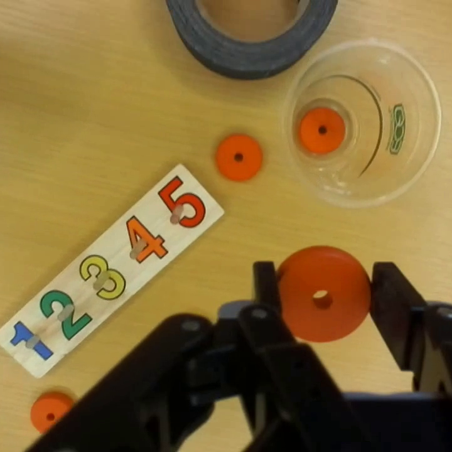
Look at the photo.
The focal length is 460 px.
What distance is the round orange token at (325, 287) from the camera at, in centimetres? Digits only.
16.7

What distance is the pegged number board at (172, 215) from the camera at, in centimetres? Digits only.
37.2

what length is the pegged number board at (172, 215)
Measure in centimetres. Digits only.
21.5

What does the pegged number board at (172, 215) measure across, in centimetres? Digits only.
5.3

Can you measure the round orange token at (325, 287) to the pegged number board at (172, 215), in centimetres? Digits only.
22.5

